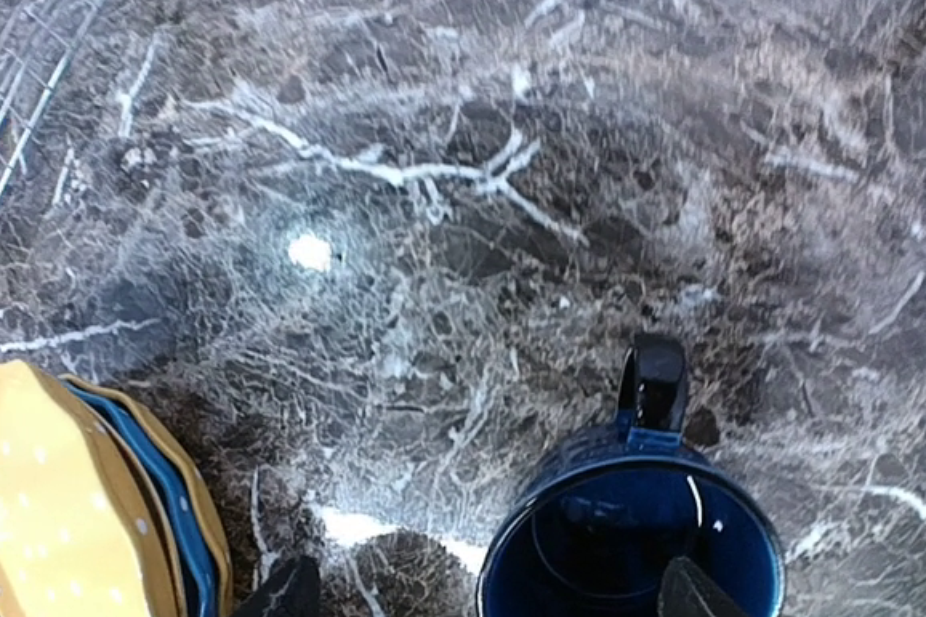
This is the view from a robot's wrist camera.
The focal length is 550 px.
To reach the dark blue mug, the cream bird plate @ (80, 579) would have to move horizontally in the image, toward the right.
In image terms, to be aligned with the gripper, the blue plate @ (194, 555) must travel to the right.
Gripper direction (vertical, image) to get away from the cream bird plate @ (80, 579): up.
